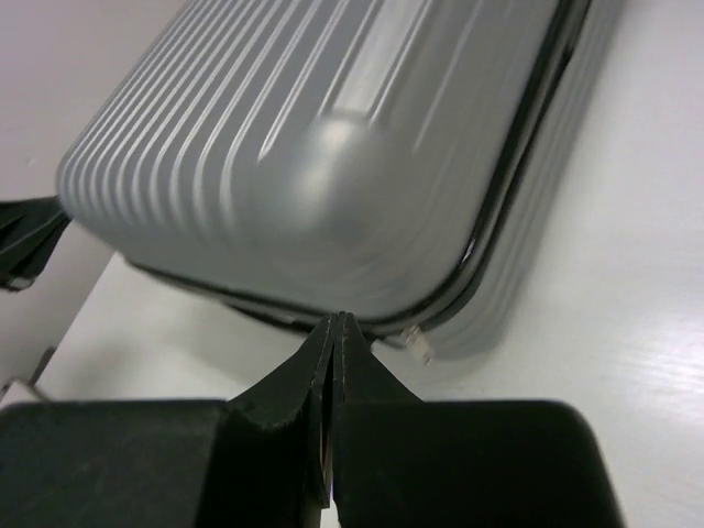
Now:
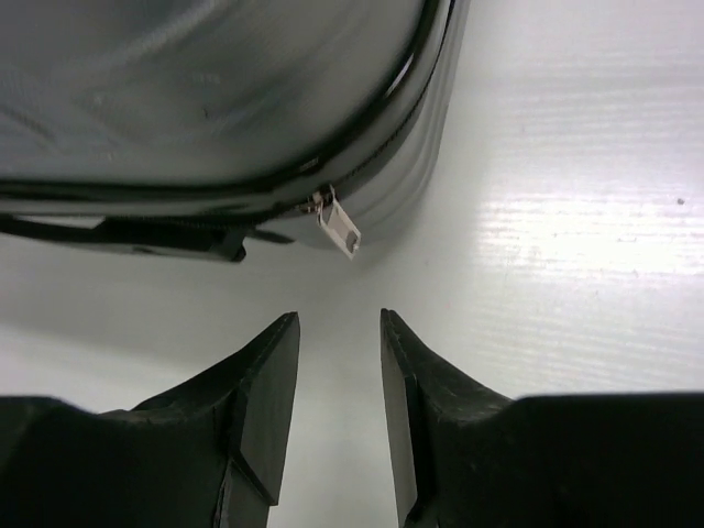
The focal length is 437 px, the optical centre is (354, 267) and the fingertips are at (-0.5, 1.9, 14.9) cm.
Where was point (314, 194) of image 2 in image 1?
[409, 328]
